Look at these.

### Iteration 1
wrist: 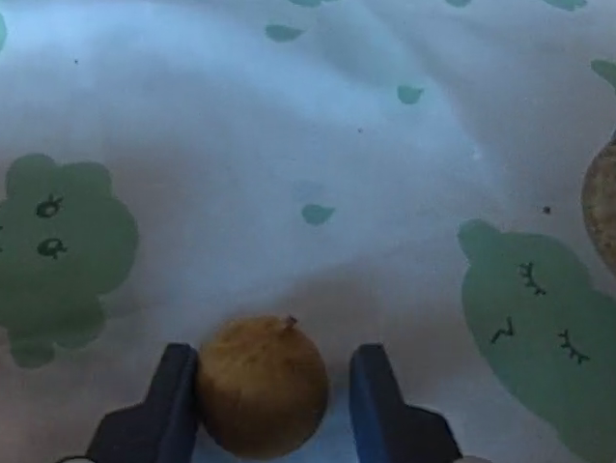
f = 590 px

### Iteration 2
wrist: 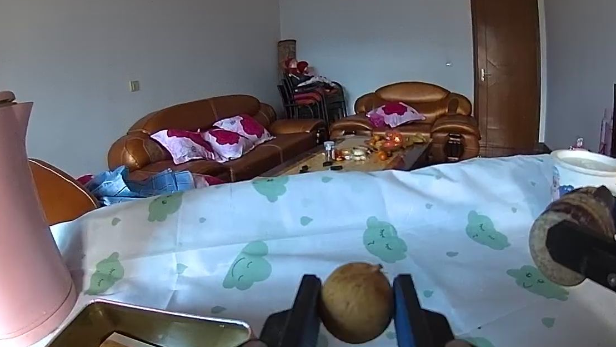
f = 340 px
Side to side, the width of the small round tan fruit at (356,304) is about 24 mm.
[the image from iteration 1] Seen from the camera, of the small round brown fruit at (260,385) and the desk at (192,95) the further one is the desk.
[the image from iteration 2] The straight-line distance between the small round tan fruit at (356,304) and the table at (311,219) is 278 mm.
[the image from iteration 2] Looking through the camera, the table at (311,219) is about 376 mm away.
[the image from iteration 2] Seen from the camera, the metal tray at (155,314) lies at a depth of 193 mm.
